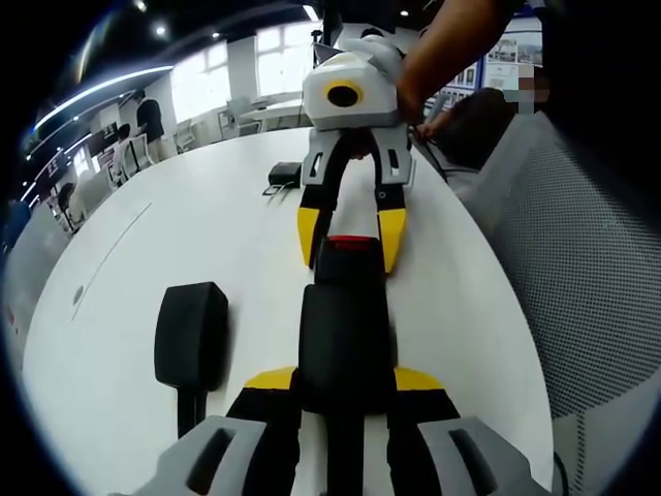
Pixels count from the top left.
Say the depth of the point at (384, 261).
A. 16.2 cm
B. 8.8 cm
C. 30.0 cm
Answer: A
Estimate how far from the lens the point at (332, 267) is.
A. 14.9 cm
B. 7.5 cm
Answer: A
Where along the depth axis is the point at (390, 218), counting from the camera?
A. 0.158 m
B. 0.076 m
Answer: A
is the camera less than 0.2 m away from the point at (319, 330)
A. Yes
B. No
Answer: A
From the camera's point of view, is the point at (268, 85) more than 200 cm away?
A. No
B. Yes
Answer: B
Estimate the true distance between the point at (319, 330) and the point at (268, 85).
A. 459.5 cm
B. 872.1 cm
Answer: A
